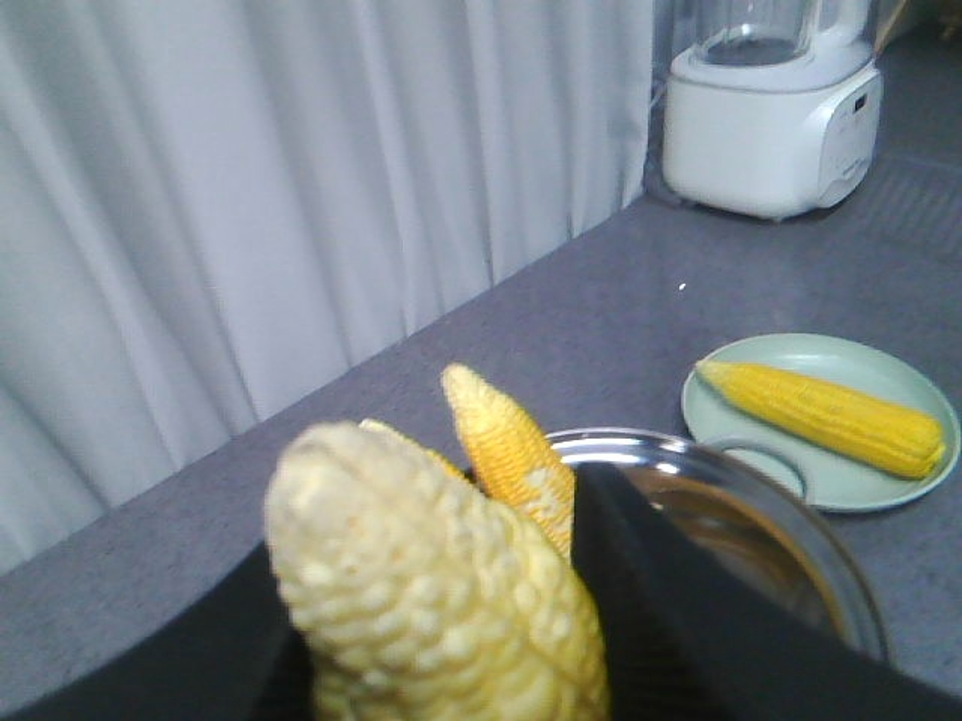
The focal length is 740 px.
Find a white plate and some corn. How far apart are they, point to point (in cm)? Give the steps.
White plate: pixel (844, 484), depth: about 55.9 cm
Corn: pixel (890, 436), depth: about 54.2 cm
Gap in the image plane: about 4.6 cm
Depth gap = 55.9 - 54.2 = 1.7 cm
Distance = sqrt(gap in the image plane^2 + depth gap^2) = sqrt(4.6^2 + 1.7^2) = 4.9 cm
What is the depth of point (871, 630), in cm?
34.1
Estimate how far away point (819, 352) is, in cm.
65.7
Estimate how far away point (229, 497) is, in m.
0.644
